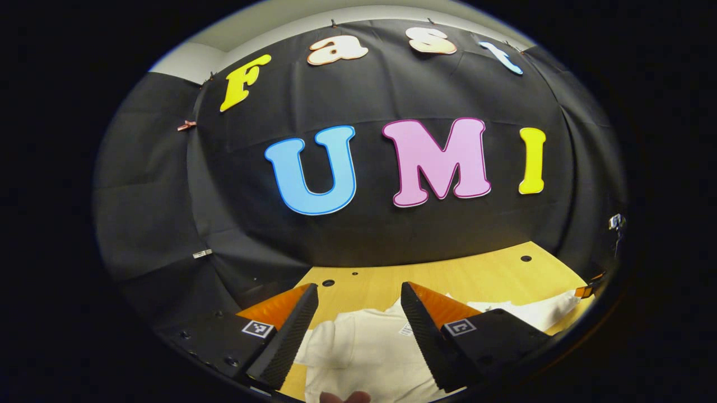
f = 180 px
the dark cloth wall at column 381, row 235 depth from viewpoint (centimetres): 64.6
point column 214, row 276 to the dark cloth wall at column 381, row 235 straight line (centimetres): 83.4
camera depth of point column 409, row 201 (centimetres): 56.8
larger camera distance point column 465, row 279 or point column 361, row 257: point column 361, row 257
